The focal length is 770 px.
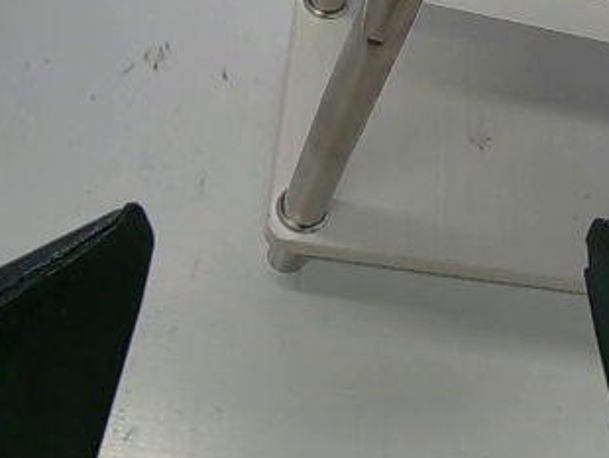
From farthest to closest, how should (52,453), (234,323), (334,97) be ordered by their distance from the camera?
(234,323), (334,97), (52,453)

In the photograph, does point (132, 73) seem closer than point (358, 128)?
No

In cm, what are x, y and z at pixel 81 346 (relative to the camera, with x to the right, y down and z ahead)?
(-3.4, 1.8, 12.7)

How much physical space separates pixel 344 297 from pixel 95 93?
0.710 feet

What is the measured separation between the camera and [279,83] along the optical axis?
55.8cm

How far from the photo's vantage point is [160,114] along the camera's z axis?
53.2 centimetres

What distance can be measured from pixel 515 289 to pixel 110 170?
280 millimetres

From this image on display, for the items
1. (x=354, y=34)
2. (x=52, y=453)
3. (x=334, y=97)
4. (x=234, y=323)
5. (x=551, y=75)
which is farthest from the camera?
(x=551, y=75)

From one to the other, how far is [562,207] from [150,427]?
0.277 meters

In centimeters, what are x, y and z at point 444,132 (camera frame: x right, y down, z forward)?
(9.0, -6.2, 48.5)

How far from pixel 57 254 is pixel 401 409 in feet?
1.250

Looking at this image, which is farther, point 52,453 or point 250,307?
point 250,307

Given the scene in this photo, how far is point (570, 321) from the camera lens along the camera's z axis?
0.518 metres

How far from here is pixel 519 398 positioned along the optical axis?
0.491 m

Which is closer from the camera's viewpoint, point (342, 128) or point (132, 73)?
point (342, 128)

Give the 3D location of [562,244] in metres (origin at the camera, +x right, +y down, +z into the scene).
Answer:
(0.160, 0.010, 0.467)

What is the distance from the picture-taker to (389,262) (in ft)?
1.486

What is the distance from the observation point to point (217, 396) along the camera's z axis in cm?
46.3

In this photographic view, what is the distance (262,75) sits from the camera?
559mm

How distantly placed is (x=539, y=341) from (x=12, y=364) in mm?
451

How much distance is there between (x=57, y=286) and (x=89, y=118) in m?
0.426

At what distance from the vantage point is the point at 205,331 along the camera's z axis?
1.566 feet

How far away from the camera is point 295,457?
1.496ft
